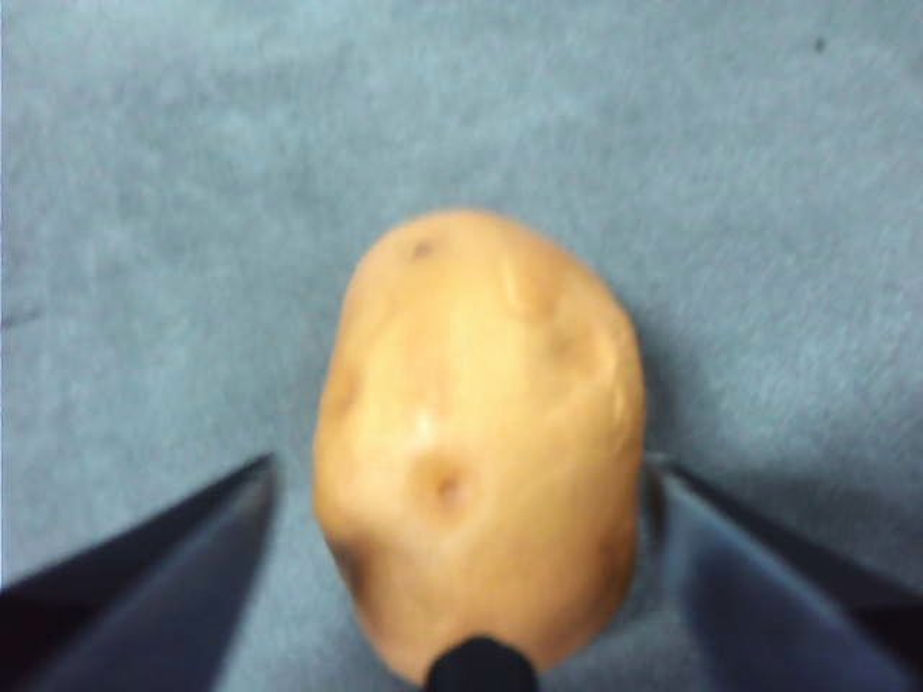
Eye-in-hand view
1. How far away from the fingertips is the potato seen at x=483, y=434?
40 mm
